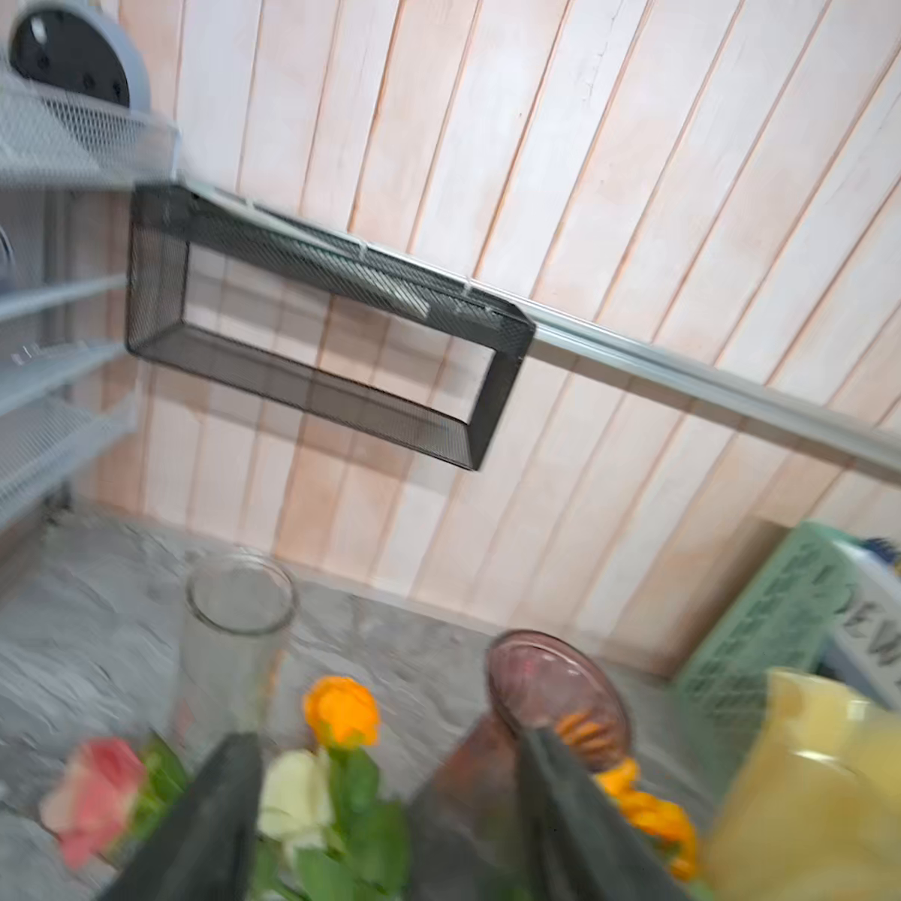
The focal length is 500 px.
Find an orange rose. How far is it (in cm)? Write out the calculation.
Position in the image: (343, 718)
Edge pixels: (304, 712), (378, 712)
Span in pixels = 378 - 304 = 74 px
Actual span ~ 6.7 cm
Distance from the camera = focal length * actual span / span in pixels = 500 * 6.7 / 74 = 45.3 cm
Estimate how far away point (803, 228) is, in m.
0.49
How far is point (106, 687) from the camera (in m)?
0.45
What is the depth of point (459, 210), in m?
0.51
